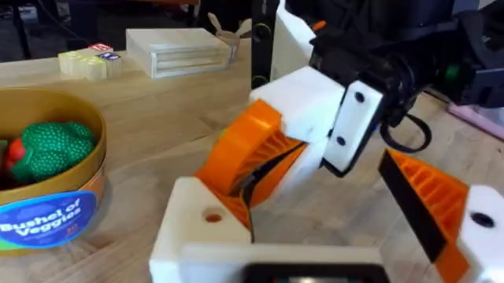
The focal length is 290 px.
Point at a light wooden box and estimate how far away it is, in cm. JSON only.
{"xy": [172, 51], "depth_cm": 56.3}
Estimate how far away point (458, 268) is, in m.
0.104
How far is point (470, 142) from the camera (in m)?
0.659
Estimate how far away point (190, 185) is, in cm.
13.2
